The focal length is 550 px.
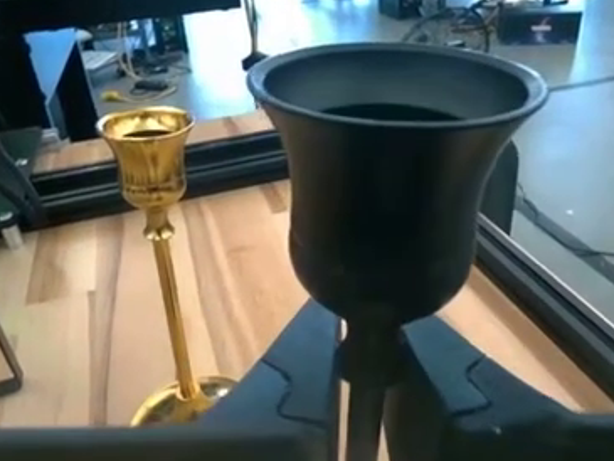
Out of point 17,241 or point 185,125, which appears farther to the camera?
point 17,241

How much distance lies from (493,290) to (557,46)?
386.5cm

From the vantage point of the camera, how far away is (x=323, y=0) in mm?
4987

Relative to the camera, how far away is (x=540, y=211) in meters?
1.988

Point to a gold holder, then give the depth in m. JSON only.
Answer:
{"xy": [160, 251], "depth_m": 0.211}

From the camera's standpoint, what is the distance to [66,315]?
0.351m

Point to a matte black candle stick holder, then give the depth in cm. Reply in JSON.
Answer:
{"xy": [391, 167], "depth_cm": 7.0}

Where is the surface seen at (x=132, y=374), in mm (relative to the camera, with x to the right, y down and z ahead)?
(-98, 80, 305)

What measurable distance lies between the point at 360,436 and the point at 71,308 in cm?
31.1

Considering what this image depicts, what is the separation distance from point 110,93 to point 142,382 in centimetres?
338.7

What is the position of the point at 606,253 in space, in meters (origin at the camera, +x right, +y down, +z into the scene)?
(0.959, 0.072, 1.747)

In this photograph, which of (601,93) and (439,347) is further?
(601,93)

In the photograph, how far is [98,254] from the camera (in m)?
0.406

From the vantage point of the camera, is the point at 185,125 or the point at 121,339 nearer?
the point at 185,125

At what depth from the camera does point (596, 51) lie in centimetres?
350.7

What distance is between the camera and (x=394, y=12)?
4.678 metres

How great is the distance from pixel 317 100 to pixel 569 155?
253.2 cm

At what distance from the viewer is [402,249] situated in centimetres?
7.7

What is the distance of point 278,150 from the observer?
20.38 inches
